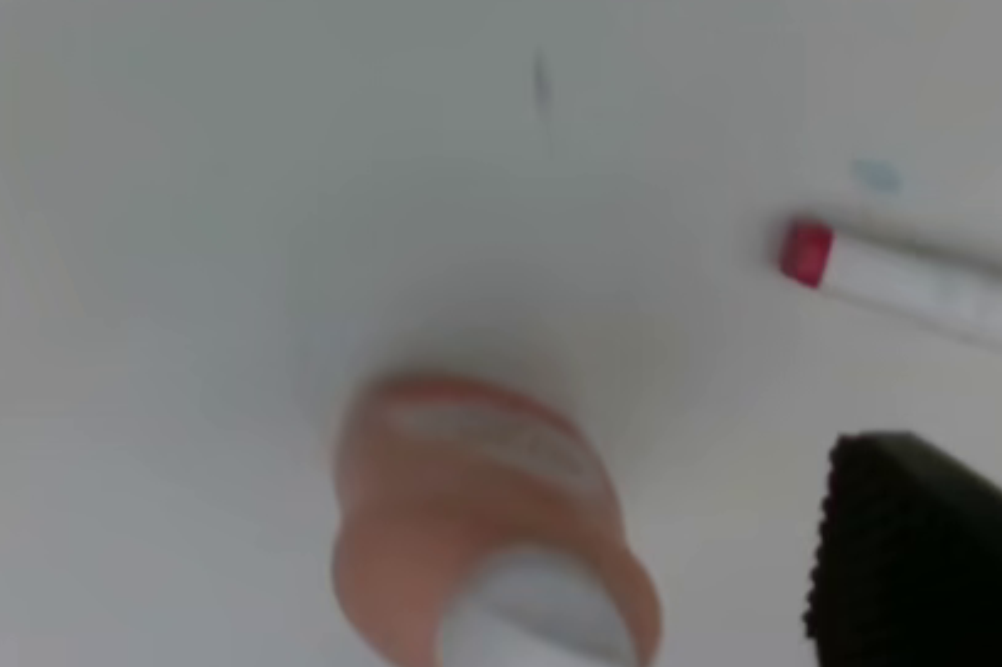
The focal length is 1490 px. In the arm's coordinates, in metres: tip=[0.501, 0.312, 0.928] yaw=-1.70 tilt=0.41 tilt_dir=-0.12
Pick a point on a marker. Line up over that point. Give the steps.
Marker: at (983, 306)
Where the gripper would land: (318, 278)
Error right in the image ~ 0.131 m
Error up in the image ~ -0.006 m
Image right, in the arm's axes = (cos(yaw), sin(yaw)) = (cos(-1.70), sin(-1.70)) = (-0.129, -0.992)
Image up, in the arm's axes = (-sin(yaw), cos(yaw)) = (0.992, -0.129)
Move = error right * image right + error up * image up = 0.131 * (-0.129, -0.992) + (-0.006) * (0.992, -0.129) = (-0.023, -0.129) m
Target = tip + move = (0.501, 0.312) + (-0.023, -0.129) = (0.478, 0.183) m
Distance to move = sqrt((-0.023)**2 + (-0.129)**2) = 0.131 m
Lined up before moving (within 0.02 m)? 0.131 >= 0.02, so no
